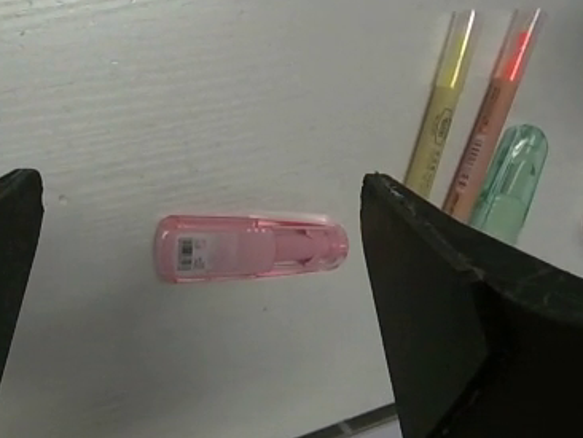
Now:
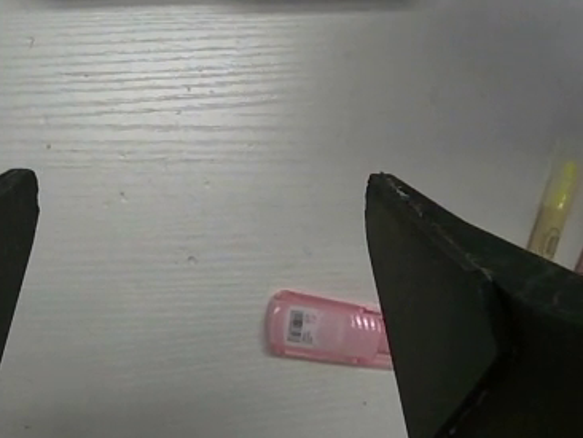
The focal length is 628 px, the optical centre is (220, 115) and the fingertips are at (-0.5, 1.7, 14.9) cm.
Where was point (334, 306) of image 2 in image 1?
[225, 224]
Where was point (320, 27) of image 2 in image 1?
out of view
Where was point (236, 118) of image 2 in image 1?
[94, 31]
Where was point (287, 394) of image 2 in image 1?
[183, 318]
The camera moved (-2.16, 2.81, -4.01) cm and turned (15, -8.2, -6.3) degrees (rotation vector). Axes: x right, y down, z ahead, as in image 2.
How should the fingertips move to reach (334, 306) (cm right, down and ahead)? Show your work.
Match in image 1: (225, 224)
Lens distortion: small
With the camera's turn undone = (225, 224) rotated by (-15, 8.2, 6.3) degrees = (297, 413)
Shift in y = 413 - 306 = 107 px
Pixels from centre = 413 - 115 = 298 px
Depth = (focal length · move down - pixels from centre · move ahead) / shift = (628 · 2.81 - 298 · (-4.01)) / 107 = (1764.68 - (-1194.98)) / 107 = 2959.66 / 107 = 27.7 cm
Right of the camera = (x - centre x) · depth / focal length = (334 - 220) · 27.7 / 628 = 5.0 cm
Down from the camera = (y - centre y) · depth / focal length = (306 - 115) · 27.7 / 628 = 8.4 cm
Offset = (right, down, depth) - fingertips = (5.0, 8.4, 27.7) - (-0.5, 1.7, 14.9) = (5.5, 6.7, 12.8) cm
Is that point where the fingertips would close? no
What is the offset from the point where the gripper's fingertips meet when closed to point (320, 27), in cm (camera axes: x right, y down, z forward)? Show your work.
Match in image 1: out of view, so can't triangulate
Depth by eye ≈ 30.9 cm
Right of the camera = (x - centre x) · depth / focal length = (320 - 220) · 30.9 / 628 = 4.9 cm
Down from the camera = (y - centre y) · depth / focal length = (27 - 115) · 30.9 / 628 = -4.3 cm
Offset = (right, down, depth) - fingertips = (4.9, -4.3, 30.9) - (-0.5, 1.7, 14.9) = (5.4, -6.0, 16.0) cm
Is that point where the fingertips would close? no
